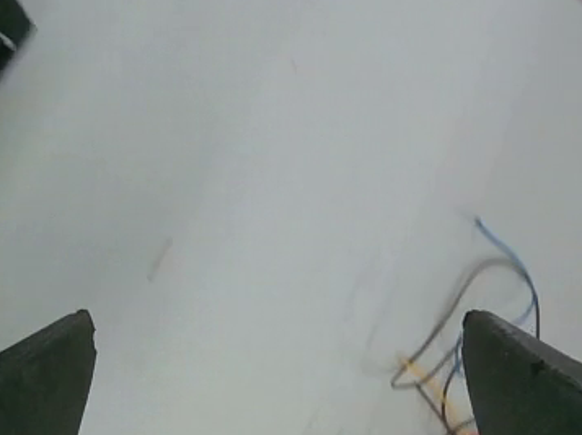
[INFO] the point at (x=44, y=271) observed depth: 296 millimetres
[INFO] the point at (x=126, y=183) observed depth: 323 millimetres
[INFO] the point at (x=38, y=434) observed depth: 112 millimetres
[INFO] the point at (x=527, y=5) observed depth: 508 millimetres
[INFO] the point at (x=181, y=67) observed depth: 348 millimetres
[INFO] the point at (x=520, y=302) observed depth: 460 millimetres
